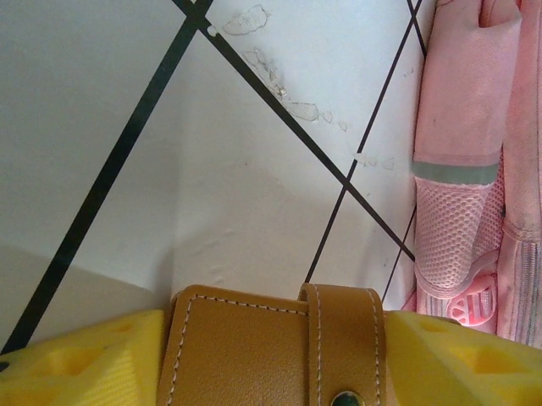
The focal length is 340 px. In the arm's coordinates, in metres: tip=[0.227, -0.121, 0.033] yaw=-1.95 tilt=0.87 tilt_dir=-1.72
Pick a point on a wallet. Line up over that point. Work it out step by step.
Wallet: pixel (271, 347)
Spot straight below the gripper: (274, 326)
Offset right in the picture ≈ -0.006 m
Offset up in the picture ≈ -0.001 m
Picture right, in the arm's axes = (cos(yaw), sin(yaw)) = (cos(-1.95), sin(-1.95)) = (-0.370, -0.929)
Picture up, in the arm's axes = (-sin(yaw), cos(yaw)) = (0.929, -0.370)
Move = offset right · picture right + offset up · picture up = -0.006 · (-0.370, -0.929) + (-0.001) · (0.929, -0.370) = (0.001, 0.006) m
Target = tip + move = (0.227, -0.121) + (0.001, 0.006) = (0.228, -0.115) m
Length of the move = √(0.001² + 0.006²) = 0.006 m
Lined up already (within 0.02 m)? 0.006 < 0.02, so yes
